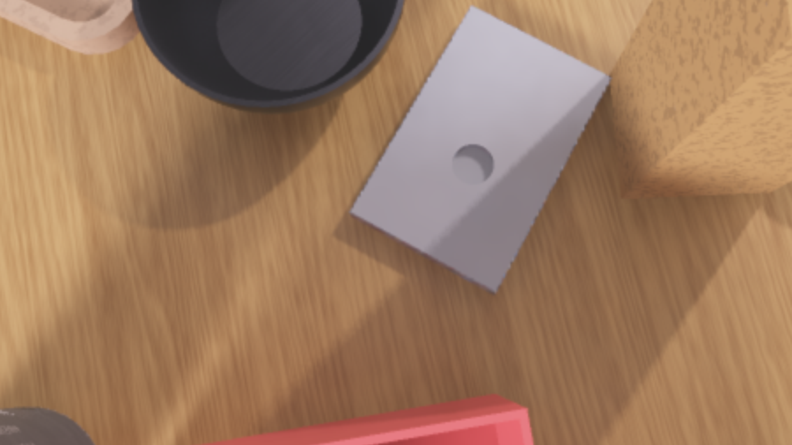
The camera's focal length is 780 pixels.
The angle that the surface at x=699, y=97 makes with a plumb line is 0 deg.
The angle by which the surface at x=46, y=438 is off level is 90 deg.
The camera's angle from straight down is 11 deg.
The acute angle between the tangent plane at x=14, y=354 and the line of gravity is 90 deg.
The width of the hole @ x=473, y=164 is 0.014 meters.
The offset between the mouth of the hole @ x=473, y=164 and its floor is 0.005 meters.
